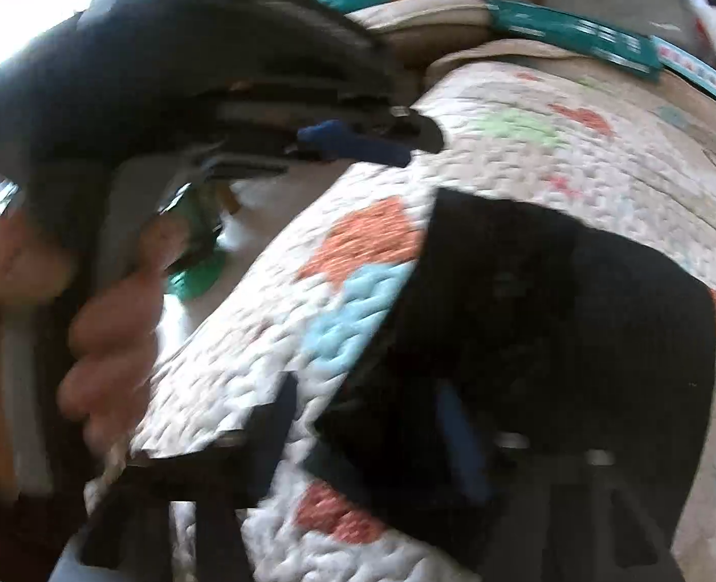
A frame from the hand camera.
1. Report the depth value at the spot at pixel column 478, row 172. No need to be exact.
9 in
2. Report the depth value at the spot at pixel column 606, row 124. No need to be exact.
10 in
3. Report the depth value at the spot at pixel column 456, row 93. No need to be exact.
13 in
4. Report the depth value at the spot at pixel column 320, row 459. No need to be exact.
5 in
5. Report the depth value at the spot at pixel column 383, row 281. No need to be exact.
8 in
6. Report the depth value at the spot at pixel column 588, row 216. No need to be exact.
8 in
